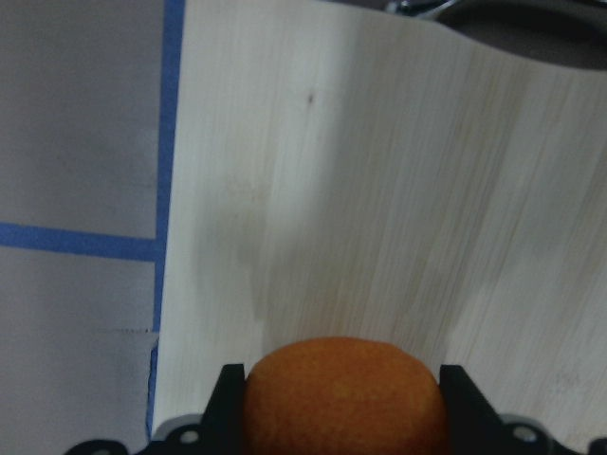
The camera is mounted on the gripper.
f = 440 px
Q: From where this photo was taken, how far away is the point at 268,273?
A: 17.7 centimetres
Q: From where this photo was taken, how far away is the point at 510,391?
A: 20.1 centimetres
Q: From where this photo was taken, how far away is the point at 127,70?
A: 15.8 centimetres
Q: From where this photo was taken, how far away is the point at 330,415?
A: 12.6 centimetres
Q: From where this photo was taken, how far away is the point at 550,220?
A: 17.6 centimetres
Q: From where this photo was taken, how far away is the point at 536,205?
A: 17.4 centimetres
